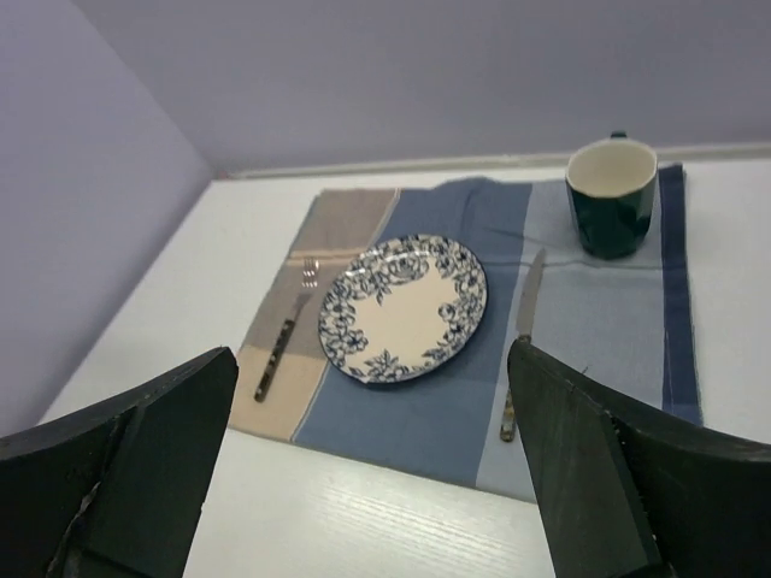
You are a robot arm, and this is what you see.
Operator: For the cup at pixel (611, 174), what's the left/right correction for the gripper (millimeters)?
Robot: 227 millimeters to the right, roughly.
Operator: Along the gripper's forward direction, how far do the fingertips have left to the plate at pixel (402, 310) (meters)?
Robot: That'd be 0.278 meters.
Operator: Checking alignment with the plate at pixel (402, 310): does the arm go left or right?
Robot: Easy: right.
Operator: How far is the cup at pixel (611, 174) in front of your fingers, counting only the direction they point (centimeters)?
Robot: About 30.7 centimeters along the axis.
